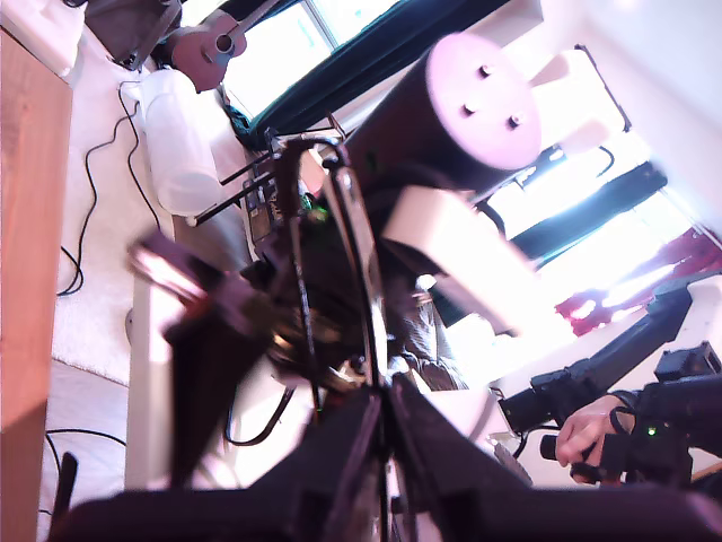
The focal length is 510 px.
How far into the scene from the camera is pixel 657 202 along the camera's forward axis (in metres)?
3.24

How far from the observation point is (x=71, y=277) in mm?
1459

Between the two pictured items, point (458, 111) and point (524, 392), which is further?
point (524, 392)

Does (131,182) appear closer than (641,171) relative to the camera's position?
Yes

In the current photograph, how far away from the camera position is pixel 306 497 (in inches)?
2.44

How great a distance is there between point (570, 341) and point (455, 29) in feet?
7.61

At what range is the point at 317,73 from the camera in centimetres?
368.0

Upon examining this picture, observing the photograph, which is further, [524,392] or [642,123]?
[642,123]

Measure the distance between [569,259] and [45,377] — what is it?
338.7 centimetres

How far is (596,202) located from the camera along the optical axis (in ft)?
10.63

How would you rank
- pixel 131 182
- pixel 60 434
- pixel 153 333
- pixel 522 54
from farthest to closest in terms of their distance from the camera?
pixel 522 54 → pixel 131 182 → pixel 60 434 → pixel 153 333

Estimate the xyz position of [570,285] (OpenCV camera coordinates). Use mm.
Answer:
(1288, 50, 3274)

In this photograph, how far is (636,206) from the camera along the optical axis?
3.26m

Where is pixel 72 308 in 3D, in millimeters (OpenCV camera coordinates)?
(-806, 86, 1398)

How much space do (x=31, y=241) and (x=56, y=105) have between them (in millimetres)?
181

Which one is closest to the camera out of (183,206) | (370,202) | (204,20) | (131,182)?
(370,202)

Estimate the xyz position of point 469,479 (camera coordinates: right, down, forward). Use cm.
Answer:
(1.6, 3.2, 8.0)

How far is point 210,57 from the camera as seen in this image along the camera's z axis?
2.90m

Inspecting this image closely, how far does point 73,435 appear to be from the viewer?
119.8cm

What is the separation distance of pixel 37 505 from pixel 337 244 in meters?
0.20

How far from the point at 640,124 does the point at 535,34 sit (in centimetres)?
99.5

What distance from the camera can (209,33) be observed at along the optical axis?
2848 millimetres

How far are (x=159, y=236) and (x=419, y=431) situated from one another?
14.0cm
